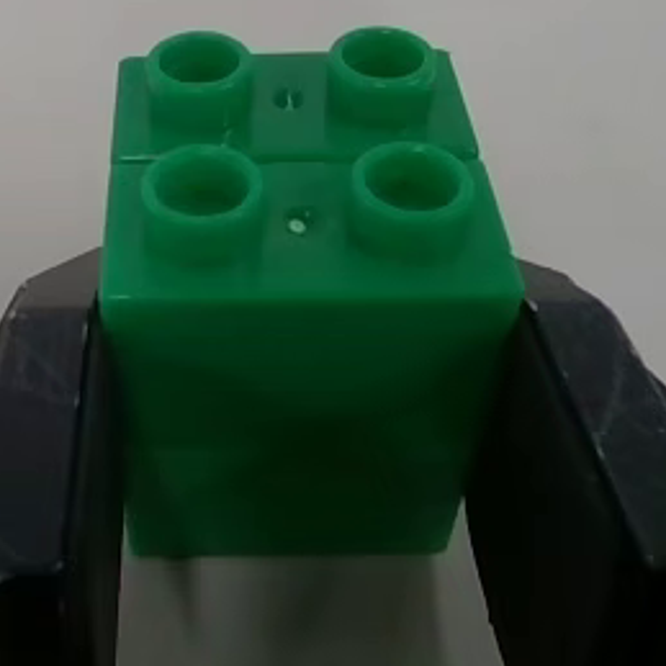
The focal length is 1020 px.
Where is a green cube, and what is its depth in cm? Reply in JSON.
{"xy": [312, 291], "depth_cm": 7.4}
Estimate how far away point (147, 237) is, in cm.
7.7
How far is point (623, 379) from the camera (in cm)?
7.1
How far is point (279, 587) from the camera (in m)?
0.086
